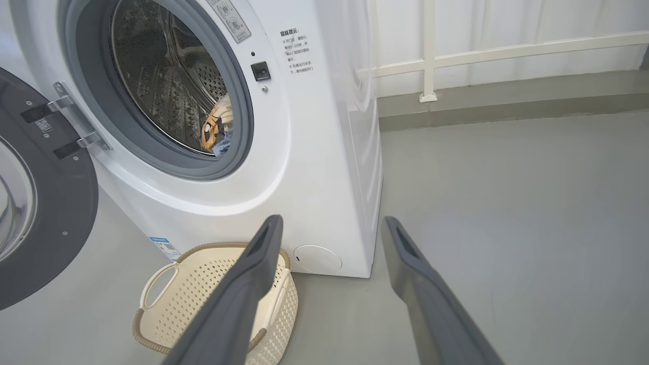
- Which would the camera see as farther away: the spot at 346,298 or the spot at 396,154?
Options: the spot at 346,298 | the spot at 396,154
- the spot at 396,154
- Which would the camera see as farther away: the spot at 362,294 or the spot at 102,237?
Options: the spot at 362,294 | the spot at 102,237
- the spot at 102,237
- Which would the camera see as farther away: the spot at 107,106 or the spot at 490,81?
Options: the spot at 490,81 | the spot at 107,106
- the spot at 490,81
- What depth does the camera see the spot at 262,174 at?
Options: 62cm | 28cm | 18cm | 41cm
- 41cm
